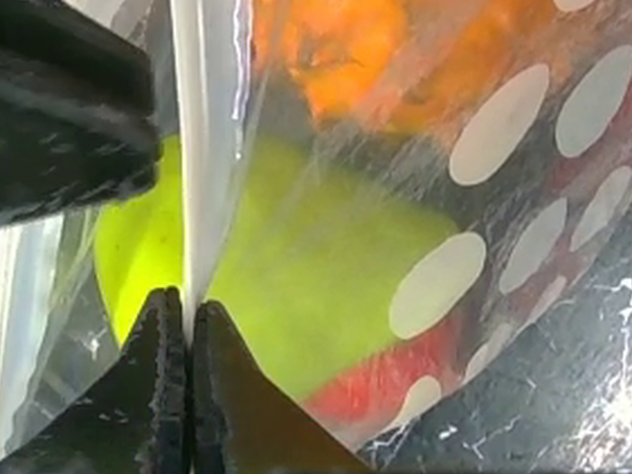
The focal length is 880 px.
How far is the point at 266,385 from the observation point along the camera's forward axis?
10.3cm

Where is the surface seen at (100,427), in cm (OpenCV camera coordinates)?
(-2.2, 1.9, 8.8)

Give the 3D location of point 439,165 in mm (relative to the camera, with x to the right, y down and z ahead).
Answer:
(27, -16, 198)

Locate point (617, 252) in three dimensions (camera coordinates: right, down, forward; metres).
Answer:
(0.110, 0.005, 0.341)

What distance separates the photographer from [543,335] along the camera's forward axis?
1.181 ft

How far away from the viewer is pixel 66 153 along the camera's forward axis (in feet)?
0.386

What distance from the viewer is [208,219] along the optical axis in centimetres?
12.8

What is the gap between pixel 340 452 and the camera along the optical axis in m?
0.082

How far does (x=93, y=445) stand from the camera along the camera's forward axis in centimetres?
8.3

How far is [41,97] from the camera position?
11.0 centimetres

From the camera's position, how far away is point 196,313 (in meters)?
0.132

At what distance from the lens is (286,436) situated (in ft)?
0.290
